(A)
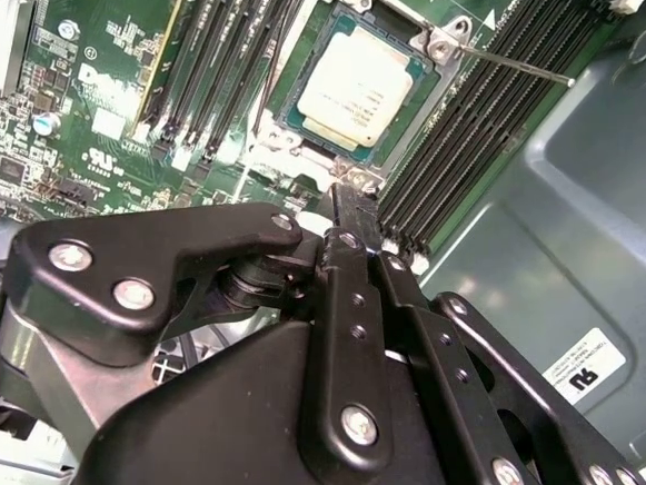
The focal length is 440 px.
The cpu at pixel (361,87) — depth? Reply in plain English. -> The depth is 197 mm.
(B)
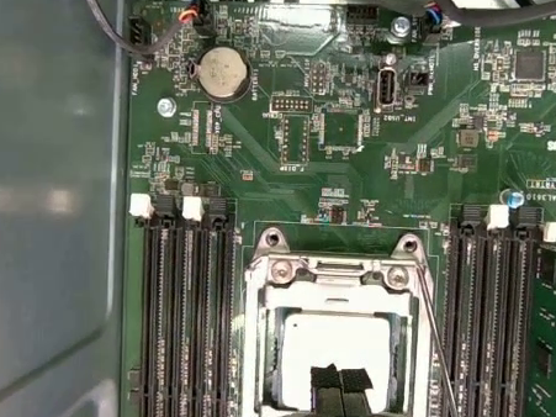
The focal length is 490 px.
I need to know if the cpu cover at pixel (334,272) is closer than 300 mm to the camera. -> Yes
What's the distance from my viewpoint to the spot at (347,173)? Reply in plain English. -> Looks like 197 mm.
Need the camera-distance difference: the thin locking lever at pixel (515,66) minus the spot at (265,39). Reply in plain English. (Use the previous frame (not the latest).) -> -32 mm.
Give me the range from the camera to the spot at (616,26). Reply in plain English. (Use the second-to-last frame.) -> Its depth is about 198 mm.
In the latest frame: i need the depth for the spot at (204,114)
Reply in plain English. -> The spot at (204,114) sits about 203 mm away.
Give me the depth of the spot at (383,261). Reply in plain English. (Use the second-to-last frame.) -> Close to 130 mm.
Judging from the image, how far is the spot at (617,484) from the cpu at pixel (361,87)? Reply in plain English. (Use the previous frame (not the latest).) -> Just about 166 mm.
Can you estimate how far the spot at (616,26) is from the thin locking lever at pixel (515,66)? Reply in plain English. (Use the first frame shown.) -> About 83 mm, straight-line.
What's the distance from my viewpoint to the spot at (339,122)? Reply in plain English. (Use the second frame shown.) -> Around 196 mm.
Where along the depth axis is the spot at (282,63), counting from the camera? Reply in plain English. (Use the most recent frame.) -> Somewhere near 198 mm.
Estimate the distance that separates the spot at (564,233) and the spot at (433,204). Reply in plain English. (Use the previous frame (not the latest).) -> Best guess: 69 mm.
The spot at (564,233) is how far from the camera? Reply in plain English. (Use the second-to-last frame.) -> 183 mm, roughly.
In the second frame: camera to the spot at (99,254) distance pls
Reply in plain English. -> 194 mm from the camera.
